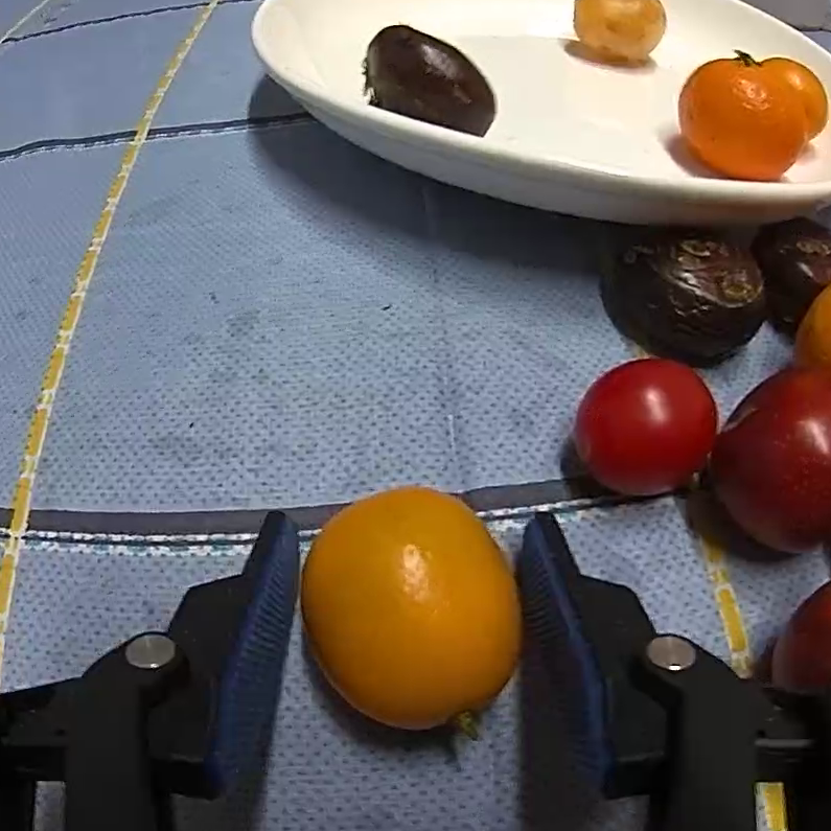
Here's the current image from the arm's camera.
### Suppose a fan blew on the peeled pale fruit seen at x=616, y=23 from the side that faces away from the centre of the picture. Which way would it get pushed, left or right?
Left

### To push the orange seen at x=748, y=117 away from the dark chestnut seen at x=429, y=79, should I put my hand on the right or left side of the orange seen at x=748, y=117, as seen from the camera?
Left

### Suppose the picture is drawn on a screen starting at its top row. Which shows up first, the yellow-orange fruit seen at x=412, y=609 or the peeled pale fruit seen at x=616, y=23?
The peeled pale fruit

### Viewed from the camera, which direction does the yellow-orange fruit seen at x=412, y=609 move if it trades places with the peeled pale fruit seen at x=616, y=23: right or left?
Right

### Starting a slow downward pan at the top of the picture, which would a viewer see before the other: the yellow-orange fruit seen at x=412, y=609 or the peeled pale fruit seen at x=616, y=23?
The peeled pale fruit

